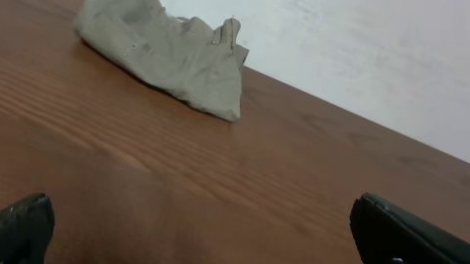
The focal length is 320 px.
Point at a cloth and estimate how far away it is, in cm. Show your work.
Location: (184, 56)
Endpoints: (78, 15), (240, 73)
Span in pixels = √((240 - 78)² + (73 - 15)²) = 172 px
Real span ≈ 24.9 cm
Distance = focal length × real span / span in pixels = 320 × 24.9 / 172 = 46.3 cm
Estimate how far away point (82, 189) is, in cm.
28.1
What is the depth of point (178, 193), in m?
0.316
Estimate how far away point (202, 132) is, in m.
0.410
